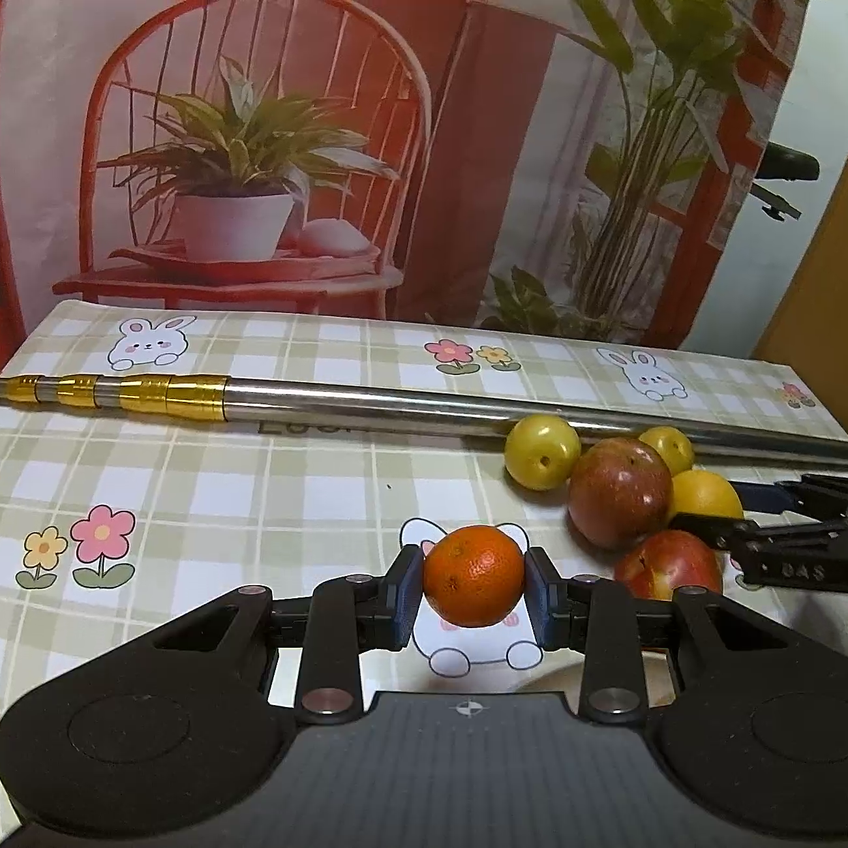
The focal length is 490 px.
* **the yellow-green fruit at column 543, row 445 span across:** 4.3 cm
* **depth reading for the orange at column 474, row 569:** 14.1 cm
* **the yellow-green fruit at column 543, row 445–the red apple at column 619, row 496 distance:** 5.6 cm
